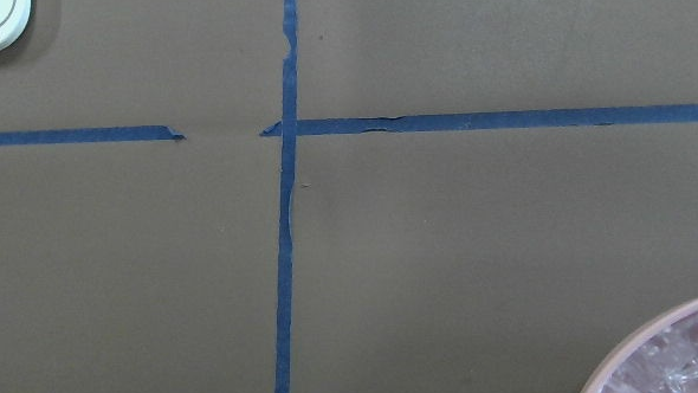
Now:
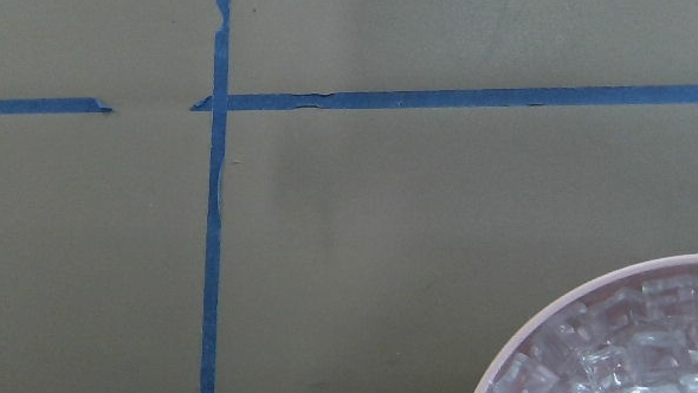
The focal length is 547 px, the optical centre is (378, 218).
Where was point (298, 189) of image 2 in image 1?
[368, 211]
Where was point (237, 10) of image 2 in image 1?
[304, 37]
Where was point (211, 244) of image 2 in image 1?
[283, 266]
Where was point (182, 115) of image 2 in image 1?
[252, 140]
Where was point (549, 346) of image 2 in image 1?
[634, 365]
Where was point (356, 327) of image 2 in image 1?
[429, 346]
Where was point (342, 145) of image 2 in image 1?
[411, 166]
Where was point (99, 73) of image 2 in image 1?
[171, 102]
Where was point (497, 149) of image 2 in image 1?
[567, 168]
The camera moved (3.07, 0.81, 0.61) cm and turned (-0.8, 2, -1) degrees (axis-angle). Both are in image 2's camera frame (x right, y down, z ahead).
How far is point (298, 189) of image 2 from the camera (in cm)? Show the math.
Same point in image 1: (368, 211)
Lens distortion: small
Corrected for the turn = (368, 211) rotated by (0.8, -2, 1) degrees = (349, 203)
Disparity in x = 349 - 298 = 51 px
Pixels from centre = 349 - 378 = -29 px
Depth = (focal length * move right - pixels from centre * move ahead) / disparity = (547 * 3.07 - (-29) * 0.61) / 51 = (1679.29 - (-17.69)) / 51 = 1696.98 / 51 = 33.3 cm
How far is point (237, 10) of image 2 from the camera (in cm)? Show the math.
Same point in image 1: (304, 37)
Lens distortion: small
Corrected for the turn = (304, 37) rotated by (0.8, -2, 1) degrees = (287, 26)
Disparity in x = 287 - 237 = 50 px
Pixels from centre = 287 - 378 = -91 px
Depth = (focal length * move right - pixels from centre * move ahead) / disparity = (547 * 3.07 - (-91) * 0.61) / 50 = (1679.29 - (-55.51)) / 50 = 1734.8 / 50 = 34.7 cm
